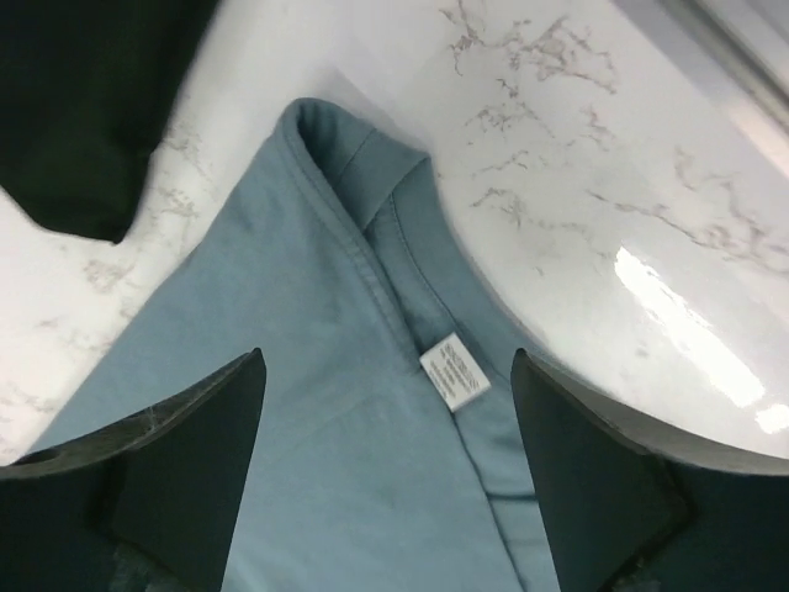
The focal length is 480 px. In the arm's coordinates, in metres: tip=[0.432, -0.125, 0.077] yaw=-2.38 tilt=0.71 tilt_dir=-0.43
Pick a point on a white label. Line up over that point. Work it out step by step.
White label: at (450, 366)
Spot straight below the gripper: (428, 318)
Error right in the picture ≈ 0.009 m
Error up in the picture ≈ -0.020 m
Picture right, in the arm's axes = (cos(yaw), sin(yaw)) = (cos(-2.38), sin(-2.38)) = (-0.724, -0.690)
Picture up, in the arm's axes = (-sin(yaw), cos(yaw)) = (0.690, -0.724)
Move = error right × picture right + error up × picture up = 0.009 × (-0.724, -0.690) + (-0.020) × (0.690, -0.724) = (-0.020, 0.008) m
Goal = tip + move = (0.432, -0.125) + (-0.020, 0.008) = (0.412, -0.117) m
Distance to move = √((-0.020)² + 0.008²) = 0.022 m
Lined up to begin with (within 0.02 m)? 0.022 ≥ 0.02, so no
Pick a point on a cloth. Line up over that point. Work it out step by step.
Cloth: at (329, 265)
Spot straight below the gripper: (428, 318)
Error right in the picture ≈ -0.043 m
Error up in the picture ≈ 0.022 m
Picture right, in the arm's axes = (cos(yaw), sin(yaw)) = (cos(-2.38), sin(-2.38)) = (-0.724, -0.690)
Picture up, in the arm's axes = (-sin(yaw), cos(yaw)) = (0.690, -0.724)
Move = error right × picture right + error up × picture up = -0.043 × (-0.724, -0.690) + 0.022 × (0.690, -0.724) = (0.046, 0.014) m
Goal = tip + move = (0.432, -0.125) + (0.046, 0.014) = (0.478, -0.111) m
Distance to move = √(0.046² + 0.014²) = 0.048 m
Lined up to begin with (within 0.02 m)? 0.048 ≥ 0.02, so no
